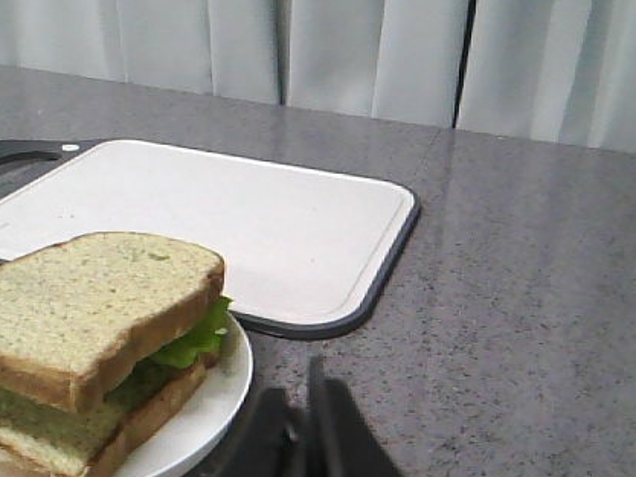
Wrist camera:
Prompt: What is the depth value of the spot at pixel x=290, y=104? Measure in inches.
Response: Looks like 33.4 inches.

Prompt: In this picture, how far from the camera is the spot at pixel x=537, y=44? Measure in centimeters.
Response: Approximately 75.7 centimeters.

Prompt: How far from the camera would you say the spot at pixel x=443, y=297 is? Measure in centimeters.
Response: Its depth is about 49.6 centimeters.

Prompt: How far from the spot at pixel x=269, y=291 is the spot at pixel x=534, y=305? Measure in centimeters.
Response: My estimate is 17.2 centimeters.

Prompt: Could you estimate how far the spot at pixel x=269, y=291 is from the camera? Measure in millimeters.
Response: Its depth is about 479 millimeters.

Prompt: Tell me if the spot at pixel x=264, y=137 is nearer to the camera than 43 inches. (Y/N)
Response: Y

